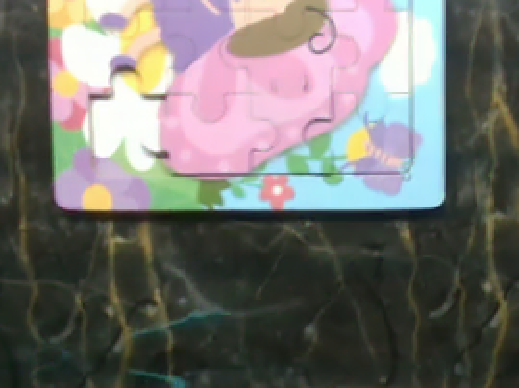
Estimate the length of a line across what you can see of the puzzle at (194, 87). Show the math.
Physical span ≈ 14.8 cm
Opposite edges: (50, 87), (443, 87)
Span in pixels = 443 - 50 = 393 px
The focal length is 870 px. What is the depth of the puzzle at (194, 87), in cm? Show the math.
Distance from the camera = focal length * physical span / span in pixels = 870 * 14.8 / 393 = 32.8 cm
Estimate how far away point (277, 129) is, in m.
0.33
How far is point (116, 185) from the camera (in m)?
0.33
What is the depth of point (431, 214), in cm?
33.4
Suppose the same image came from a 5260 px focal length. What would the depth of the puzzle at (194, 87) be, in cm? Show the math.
Distance from the camera = focal length * physical span / span in pixels = 5260 * 14.8 / 393 = 198.1 cm
